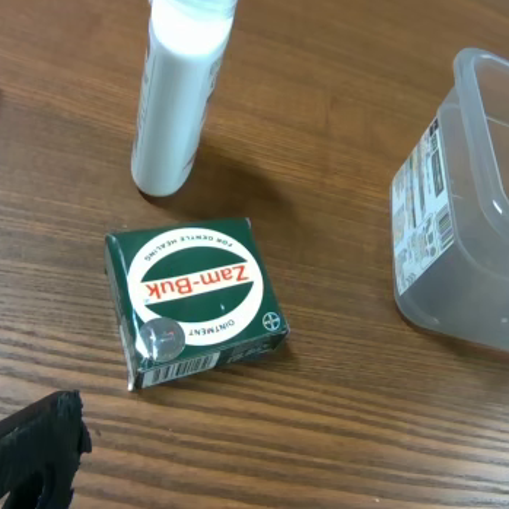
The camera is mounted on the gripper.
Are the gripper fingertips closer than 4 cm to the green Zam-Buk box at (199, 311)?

No.

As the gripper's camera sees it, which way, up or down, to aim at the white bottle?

up

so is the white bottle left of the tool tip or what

Yes.

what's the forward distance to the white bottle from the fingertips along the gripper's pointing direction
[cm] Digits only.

12.7

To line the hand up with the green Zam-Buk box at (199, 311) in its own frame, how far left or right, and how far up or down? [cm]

4.5 to the left, 3.3 down

